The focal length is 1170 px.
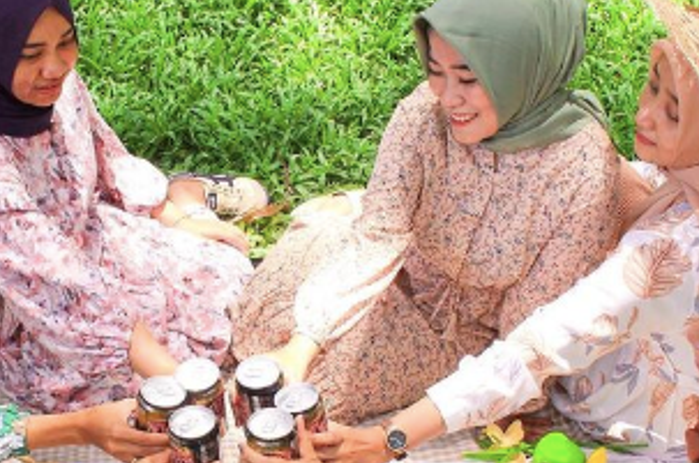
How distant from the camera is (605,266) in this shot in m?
3.68

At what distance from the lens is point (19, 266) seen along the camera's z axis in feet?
12.7

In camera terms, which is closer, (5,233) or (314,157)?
(5,233)

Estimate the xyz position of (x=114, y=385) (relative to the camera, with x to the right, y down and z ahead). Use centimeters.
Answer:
(-85, 55, 415)

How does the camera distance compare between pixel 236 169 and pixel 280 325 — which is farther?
pixel 236 169

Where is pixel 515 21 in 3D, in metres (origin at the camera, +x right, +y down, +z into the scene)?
(0.50, -0.63, 3.65)

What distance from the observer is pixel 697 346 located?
2.78 m

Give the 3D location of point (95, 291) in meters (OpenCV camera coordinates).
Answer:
(-0.88, 0.21, 4.00)

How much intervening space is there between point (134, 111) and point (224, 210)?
2.26 ft

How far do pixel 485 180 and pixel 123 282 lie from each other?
54.1 inches

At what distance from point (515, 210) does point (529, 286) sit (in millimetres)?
273

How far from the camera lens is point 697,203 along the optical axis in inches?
144

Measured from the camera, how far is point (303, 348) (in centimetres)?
377

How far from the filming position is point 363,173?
5267mm

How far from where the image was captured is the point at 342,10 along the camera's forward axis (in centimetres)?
595

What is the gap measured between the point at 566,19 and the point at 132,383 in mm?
1917

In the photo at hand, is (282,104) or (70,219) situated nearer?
(70,219)

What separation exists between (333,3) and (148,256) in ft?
6.95

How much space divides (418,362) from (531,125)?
0.96 m

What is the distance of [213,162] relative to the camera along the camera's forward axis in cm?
530

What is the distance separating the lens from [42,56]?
12.6 ft
